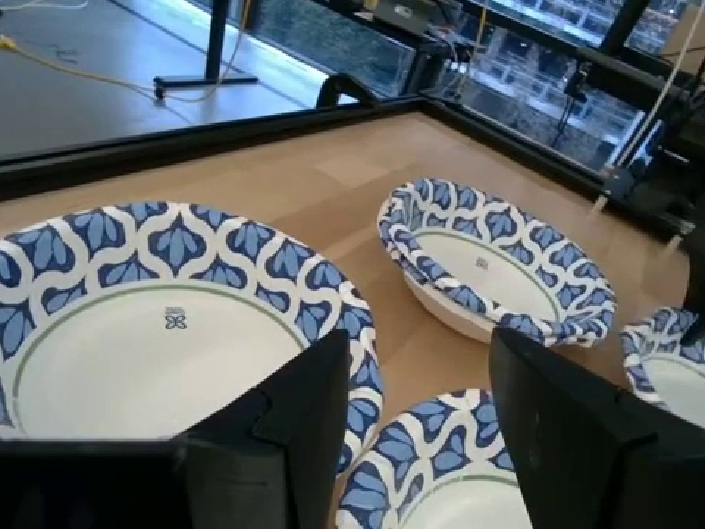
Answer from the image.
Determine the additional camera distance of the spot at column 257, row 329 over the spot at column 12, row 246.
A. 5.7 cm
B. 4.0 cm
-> A.
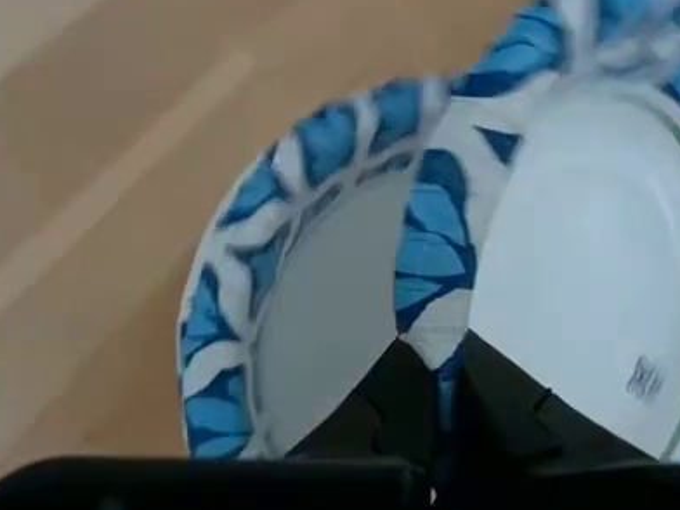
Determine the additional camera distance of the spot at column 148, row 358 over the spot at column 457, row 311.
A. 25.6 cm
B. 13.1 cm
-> B.
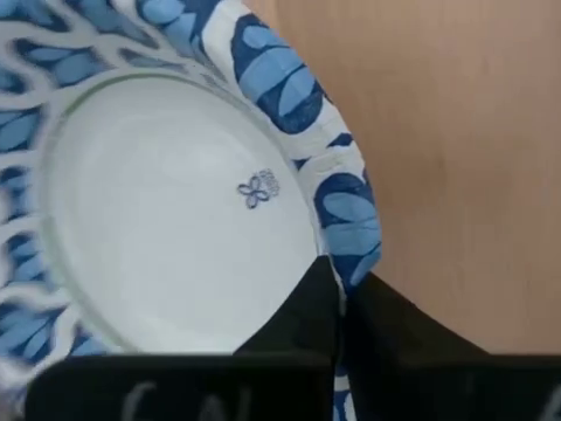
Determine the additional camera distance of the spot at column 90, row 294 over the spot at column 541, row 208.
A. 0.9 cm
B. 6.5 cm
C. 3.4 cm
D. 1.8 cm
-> C.
